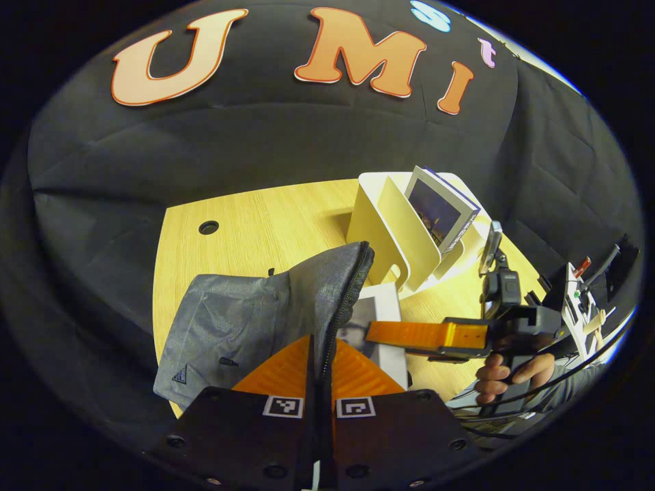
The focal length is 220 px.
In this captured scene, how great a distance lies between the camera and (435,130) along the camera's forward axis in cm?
62.8

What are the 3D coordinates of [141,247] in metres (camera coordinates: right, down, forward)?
(-0.622, 0.002, 0.538)

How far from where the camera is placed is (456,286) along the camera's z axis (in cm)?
48.5

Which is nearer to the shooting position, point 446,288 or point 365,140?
point 446,288

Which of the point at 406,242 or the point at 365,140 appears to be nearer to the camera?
the point at 406,242

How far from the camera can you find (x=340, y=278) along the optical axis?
0.139 metres

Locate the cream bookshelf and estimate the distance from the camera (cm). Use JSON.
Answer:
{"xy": [385, 232], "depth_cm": 38.1}

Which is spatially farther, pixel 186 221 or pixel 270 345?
pixel 186 221

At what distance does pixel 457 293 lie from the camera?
0.470 metres

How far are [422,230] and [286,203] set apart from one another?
39.3 cm

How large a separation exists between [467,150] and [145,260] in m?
1.443

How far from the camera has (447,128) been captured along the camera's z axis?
62.9cm

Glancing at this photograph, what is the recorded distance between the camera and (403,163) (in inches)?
29.42

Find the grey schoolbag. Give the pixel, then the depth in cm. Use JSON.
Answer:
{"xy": [249, 320], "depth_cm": 33.5}

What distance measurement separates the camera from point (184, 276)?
40.9cm

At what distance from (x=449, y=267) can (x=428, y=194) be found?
0.199 metres

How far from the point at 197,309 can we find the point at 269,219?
1.077 ft

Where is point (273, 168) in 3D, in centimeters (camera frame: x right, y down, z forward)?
(-15.5, -26.1, 59.4)

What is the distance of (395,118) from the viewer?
0.555 metres
